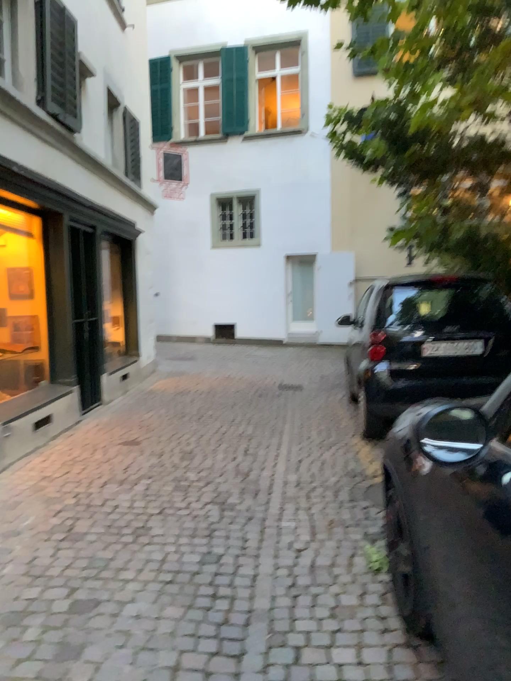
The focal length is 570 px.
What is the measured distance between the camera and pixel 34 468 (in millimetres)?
4223

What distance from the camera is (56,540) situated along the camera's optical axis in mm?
3072

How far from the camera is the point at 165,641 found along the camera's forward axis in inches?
87.0

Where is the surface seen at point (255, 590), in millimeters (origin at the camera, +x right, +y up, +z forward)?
(5, -1169, 2568)

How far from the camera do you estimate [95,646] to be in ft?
7.13

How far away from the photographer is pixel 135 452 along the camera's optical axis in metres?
4.70

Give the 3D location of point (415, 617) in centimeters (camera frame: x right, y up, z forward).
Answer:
(65, -115, 229)

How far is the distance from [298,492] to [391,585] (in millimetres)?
1312

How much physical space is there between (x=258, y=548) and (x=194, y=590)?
51 cm

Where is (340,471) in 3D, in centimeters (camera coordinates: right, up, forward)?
(64, -102, 421)

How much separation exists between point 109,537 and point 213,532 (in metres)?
0.57

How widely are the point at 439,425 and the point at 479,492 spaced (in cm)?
18

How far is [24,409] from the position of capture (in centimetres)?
471

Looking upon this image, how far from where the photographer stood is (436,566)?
6.10ft

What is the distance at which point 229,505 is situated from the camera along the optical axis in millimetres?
3568

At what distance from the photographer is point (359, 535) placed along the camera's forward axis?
10.2 feet
